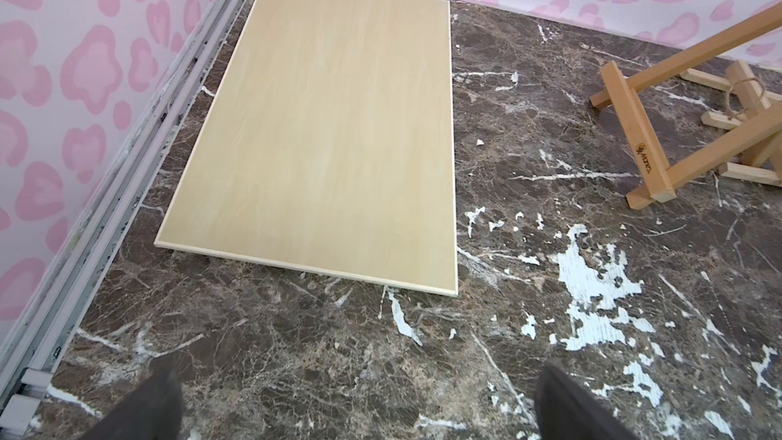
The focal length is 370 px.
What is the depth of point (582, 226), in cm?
43.7
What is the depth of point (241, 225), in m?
0.382
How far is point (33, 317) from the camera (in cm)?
36.3
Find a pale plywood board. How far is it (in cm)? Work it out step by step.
Location: (315, 185)
Endpoints: (211, 106), (452, 146)
Span in pixels = sqrt((452 - 211)^2 + (146 - 106)^2) = 244 px
Physical span ≈ 29.9 cm
Distance from the camera = focal length * physical span / span in pixels = 370 * 29.9 / 244 = 45.3 cm
